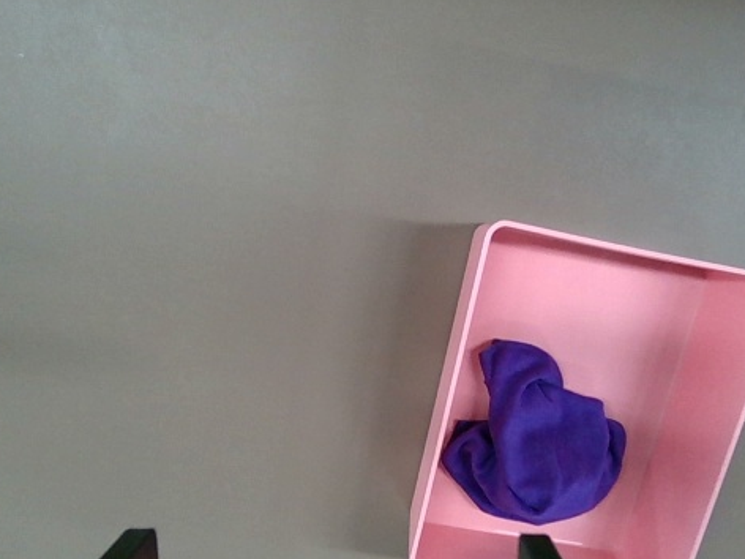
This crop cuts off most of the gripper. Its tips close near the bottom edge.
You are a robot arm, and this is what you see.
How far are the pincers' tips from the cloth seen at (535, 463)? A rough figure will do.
The fingertips are 16 inches from the cloth seen at (535, 463).
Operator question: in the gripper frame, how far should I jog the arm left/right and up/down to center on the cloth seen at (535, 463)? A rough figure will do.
To center the cloth seen at (535, 463) on the tool axis, the gripper moves 6 inches to the right and 4 inches down.
